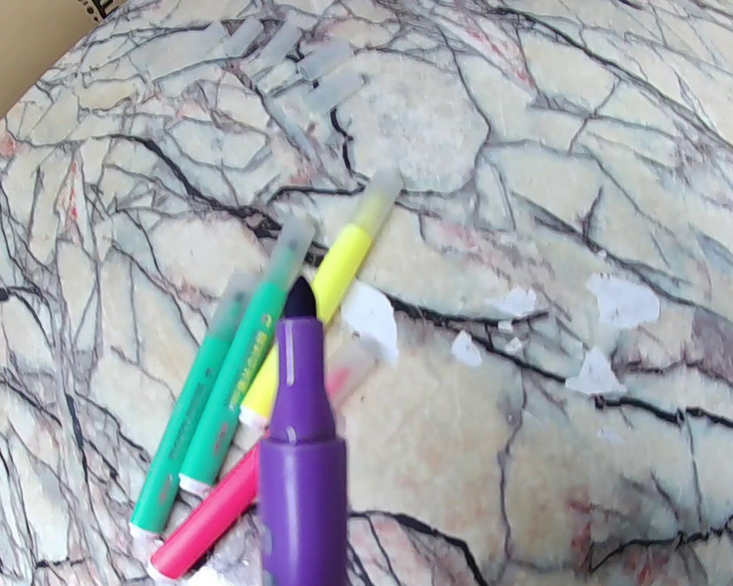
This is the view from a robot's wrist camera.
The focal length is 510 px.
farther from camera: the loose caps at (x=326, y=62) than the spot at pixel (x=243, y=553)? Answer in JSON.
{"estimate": true}

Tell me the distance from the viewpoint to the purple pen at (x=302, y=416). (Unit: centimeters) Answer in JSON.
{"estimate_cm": 7.1}

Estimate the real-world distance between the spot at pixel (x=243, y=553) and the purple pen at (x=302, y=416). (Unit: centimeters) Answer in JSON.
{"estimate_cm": 14.7}

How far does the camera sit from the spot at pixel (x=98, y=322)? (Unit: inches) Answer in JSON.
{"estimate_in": 9.9}

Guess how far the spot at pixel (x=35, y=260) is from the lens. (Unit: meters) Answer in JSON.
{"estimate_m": 0.293}

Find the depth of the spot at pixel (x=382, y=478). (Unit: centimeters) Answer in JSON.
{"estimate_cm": 18.6}

